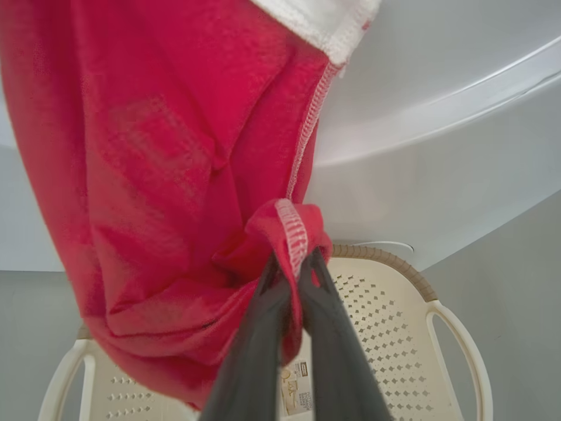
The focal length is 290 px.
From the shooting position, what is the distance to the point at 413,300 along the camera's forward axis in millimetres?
235

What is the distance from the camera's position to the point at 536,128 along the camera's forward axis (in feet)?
0.453

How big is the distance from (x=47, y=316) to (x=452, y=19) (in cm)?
43.6

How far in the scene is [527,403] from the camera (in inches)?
14.58

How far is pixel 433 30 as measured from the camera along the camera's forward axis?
0.113 metres

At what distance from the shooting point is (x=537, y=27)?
107 millimetres

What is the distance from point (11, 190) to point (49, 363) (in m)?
0.210

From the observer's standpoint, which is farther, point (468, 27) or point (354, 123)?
point (354, 123)

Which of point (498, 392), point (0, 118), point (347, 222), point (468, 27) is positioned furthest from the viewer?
point (498, 392)

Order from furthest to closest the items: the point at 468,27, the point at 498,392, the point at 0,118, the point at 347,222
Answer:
the point at 498,392, the point at 347,222, the point at 0,118, the point at 468,27

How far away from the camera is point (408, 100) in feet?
0.464

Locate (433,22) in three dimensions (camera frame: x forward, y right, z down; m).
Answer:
(0.110, 0.063, -0.078)

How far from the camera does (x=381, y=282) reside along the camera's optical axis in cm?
25.3

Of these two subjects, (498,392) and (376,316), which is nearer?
(376,316)

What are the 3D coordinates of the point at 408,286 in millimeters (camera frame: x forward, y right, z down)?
(236, 108, 65)

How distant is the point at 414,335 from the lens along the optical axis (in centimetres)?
23.8

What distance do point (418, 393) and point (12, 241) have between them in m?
0.384

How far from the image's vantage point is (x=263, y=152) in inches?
4.78

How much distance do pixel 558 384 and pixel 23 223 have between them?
693 millimetres

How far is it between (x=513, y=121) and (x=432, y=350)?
0.181 metres

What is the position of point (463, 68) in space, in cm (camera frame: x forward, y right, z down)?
(12.5, 8.6, -6.7)

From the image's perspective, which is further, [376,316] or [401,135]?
[376,316]
